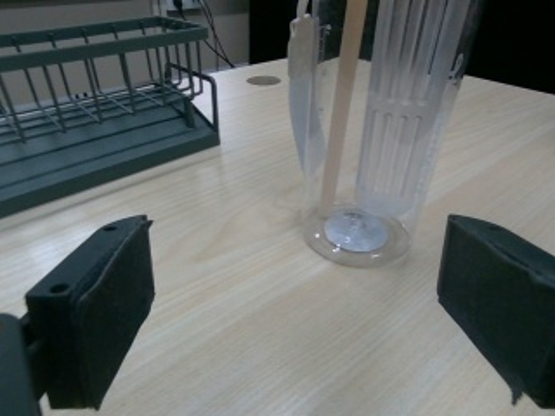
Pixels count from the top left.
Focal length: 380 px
Let me know the depth of pixel (373, 182).
Answer: The depth of pixel (373, 182) is 19.3 centimetres.
Estimate the camera's range to pixel (538, 212).
Answer: Pixel (538, 212) appears at a camera distance of 27.1 centimetres.
what depth is pixel (236, 37) at
Answer: The distance between the camera and pixel (236, 37) comes out to 177.0 centimetres.
Given 13 centimetres, is pixel (179, 302) nearer the camera than that? Answer yes or no.
Answer: no
Quick one: depth of pixel (13, 18)?
Answer: The distance between the lens and pixel (13, 18) is 122.9 centimetres.
Compare pixel (273, 274) with pixel (384, 59): which one is closer to the camera?
Answer: Depth-wise, of pixel (273, 274) and pixel (384, 59), the nearer is pixel (384, 59).
